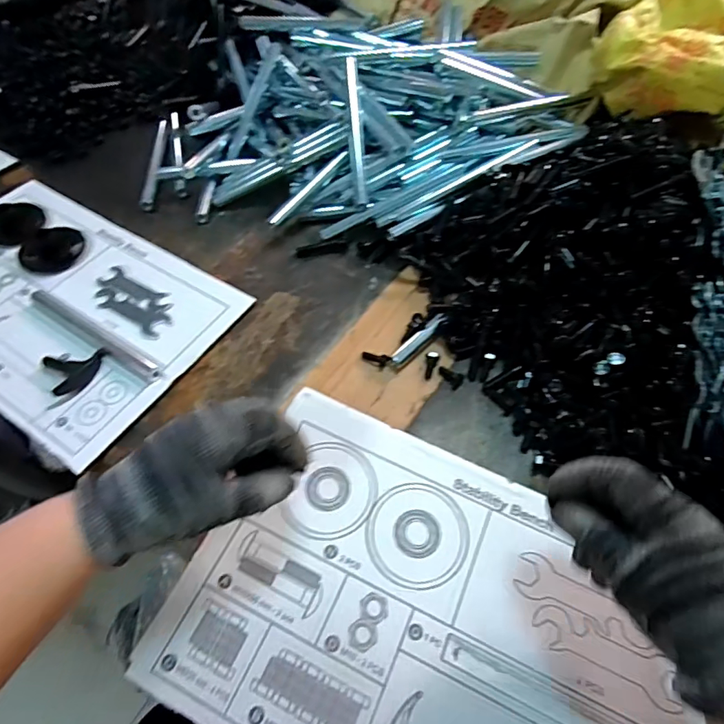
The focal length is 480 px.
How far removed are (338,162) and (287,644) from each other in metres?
0.488

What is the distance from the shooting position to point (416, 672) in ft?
1.007

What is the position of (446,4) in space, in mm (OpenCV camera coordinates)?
(108, -459, 622)

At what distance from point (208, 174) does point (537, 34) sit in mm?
441

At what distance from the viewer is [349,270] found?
0.539 m

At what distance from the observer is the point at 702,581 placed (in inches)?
8.81

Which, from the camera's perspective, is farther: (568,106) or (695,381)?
(568,106)

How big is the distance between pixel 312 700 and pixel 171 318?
0.358m

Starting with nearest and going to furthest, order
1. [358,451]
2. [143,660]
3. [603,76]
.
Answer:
[143,660]
[358,451]
[603,76]

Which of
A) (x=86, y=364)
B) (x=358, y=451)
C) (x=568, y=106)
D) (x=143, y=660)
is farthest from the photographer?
(x=568, y=106)

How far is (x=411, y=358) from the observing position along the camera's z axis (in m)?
0.466

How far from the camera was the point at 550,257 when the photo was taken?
46.2 centimetres

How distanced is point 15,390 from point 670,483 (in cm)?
56.4

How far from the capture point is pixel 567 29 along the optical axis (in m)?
0.586

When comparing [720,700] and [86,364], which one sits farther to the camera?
[86,364]

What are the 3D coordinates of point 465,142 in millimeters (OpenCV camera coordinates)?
(123, -261, 576)

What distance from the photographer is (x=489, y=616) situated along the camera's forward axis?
0.325 m

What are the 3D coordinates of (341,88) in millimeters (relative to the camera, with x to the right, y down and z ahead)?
(-25, -330, 585)

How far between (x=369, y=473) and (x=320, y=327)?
0.174 meters

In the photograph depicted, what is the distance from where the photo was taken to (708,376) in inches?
15.64

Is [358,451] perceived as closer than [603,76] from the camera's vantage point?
Yes

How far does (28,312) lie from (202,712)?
1.374 feet

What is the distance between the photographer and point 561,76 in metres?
0.605
